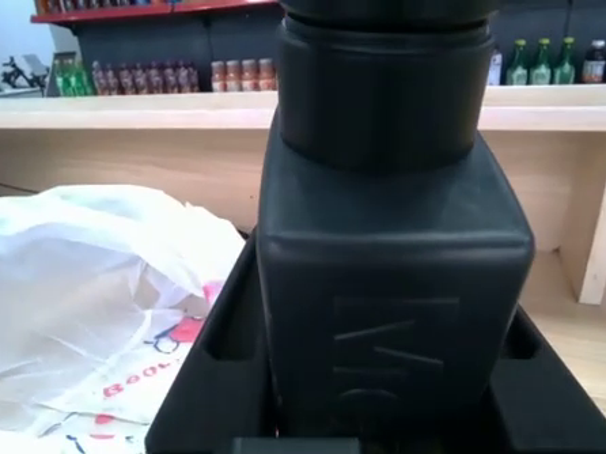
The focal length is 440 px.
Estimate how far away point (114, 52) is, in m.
2.057
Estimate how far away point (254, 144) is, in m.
0.558
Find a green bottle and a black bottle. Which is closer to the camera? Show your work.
Green bottle: at (518, 74), depth: about 158.5 cm
Black bottle: at (397, 239), depth: about 5.6 cm
Depths: 5.6 < 158.5
Answer: black bottle
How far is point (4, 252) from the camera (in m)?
0.363
